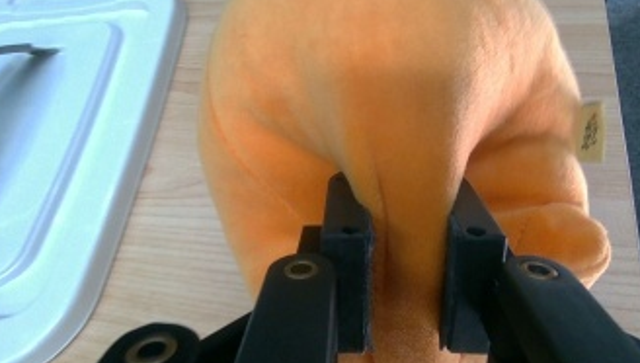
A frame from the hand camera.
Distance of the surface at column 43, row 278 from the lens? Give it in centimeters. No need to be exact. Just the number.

20

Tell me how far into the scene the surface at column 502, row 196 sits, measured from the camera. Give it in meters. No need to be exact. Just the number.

0.12

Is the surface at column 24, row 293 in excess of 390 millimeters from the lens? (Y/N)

N

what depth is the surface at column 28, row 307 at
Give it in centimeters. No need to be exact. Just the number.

19

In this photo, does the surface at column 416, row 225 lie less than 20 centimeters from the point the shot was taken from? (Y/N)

Y

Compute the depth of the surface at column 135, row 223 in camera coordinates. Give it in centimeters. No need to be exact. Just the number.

21

